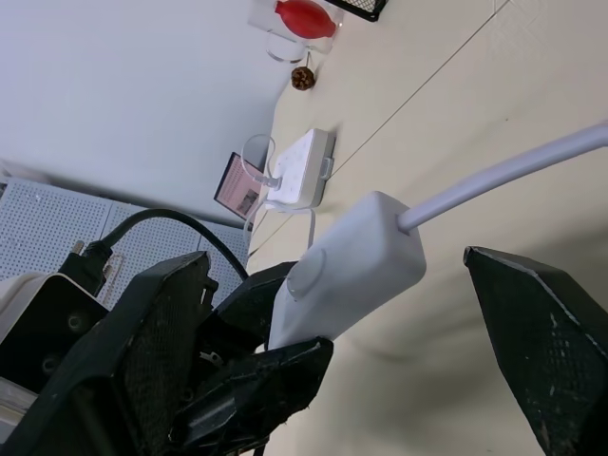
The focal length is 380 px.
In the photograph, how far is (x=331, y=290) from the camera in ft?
0.315

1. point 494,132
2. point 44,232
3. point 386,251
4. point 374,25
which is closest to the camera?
point 386,251

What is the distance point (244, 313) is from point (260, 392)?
4.8 cm

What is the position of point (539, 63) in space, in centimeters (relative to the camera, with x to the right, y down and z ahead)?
(10.9, -7.4, 16.8)

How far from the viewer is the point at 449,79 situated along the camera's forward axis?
23.1cm

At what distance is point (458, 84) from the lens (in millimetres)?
221

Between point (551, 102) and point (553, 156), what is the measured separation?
3.87 inches

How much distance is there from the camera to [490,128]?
18.7cm

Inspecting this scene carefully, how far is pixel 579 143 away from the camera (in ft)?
0.256

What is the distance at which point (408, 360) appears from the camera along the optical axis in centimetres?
20.2

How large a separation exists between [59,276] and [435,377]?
0.167m

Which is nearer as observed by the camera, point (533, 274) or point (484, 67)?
point (533, 274)

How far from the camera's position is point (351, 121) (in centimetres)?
37.3

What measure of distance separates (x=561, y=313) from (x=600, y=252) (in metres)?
0.078

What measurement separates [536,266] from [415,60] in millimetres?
245

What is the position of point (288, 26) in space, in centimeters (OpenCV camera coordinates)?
(-1.5, -27.9, 51.6)

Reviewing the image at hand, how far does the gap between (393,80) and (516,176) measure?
246mm

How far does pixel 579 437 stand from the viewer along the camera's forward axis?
6.0cm

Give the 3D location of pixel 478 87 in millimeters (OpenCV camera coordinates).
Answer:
(98, -77, 204)

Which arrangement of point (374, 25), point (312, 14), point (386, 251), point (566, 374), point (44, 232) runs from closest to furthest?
point (566, 374) → point (386, 251) → point (374, 25) → point (312, 14) → point (44, 232)

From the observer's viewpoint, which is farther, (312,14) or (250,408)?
(312,14)

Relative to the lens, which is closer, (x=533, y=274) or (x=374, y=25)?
(x=533, y=274)

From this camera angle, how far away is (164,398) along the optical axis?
72 millimetres
